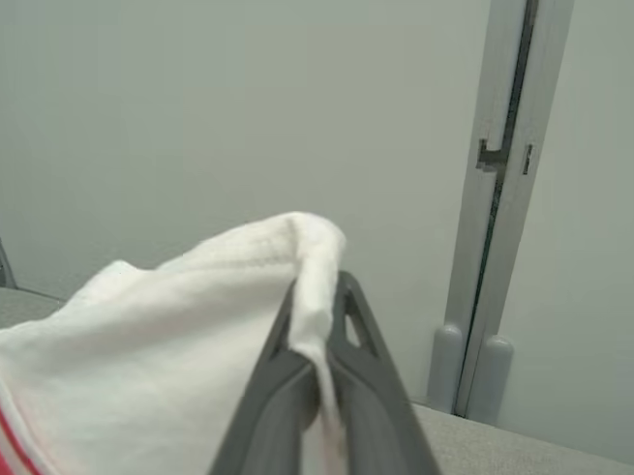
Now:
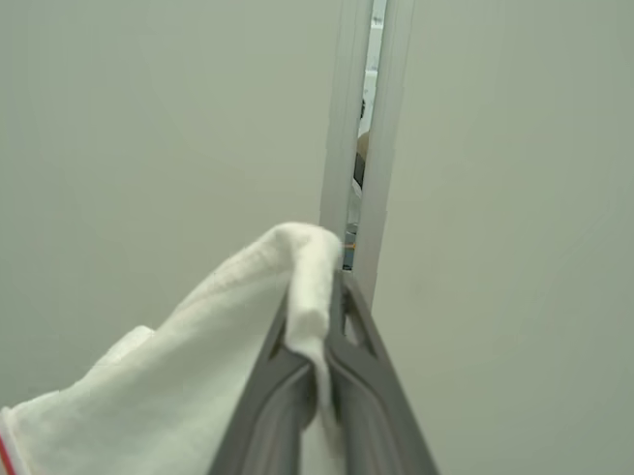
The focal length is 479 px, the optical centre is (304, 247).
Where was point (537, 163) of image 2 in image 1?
out of view
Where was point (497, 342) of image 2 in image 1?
out of view
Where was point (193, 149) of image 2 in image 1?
out of view
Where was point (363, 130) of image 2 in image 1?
out of view
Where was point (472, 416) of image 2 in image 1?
out of view
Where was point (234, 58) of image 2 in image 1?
out of view
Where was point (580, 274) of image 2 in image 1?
out of view
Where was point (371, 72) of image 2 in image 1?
out of view
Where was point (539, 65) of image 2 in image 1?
out of view
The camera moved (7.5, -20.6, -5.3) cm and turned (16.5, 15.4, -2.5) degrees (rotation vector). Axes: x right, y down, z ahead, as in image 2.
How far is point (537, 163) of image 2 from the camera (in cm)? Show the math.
Match in image 1: out of view, so can't triangulate
Depth by eye ≈ 57.3 cm
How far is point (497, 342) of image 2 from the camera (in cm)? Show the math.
Match in image 1: out of view, so can't triangulate
Depth by eye ≈ 60.3 cm
